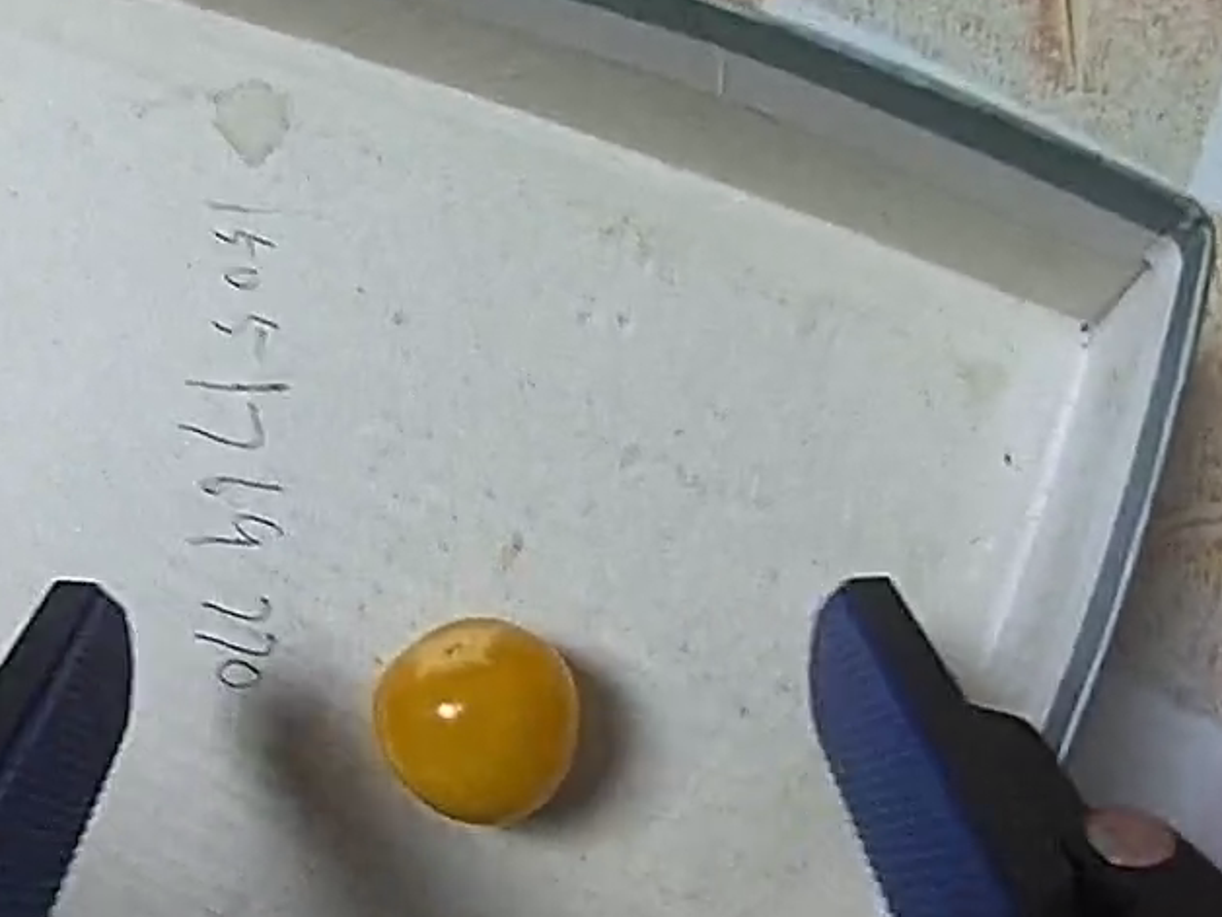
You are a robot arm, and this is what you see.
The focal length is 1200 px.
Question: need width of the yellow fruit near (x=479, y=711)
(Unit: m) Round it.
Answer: 0.02

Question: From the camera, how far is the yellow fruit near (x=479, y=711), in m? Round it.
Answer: 0.12

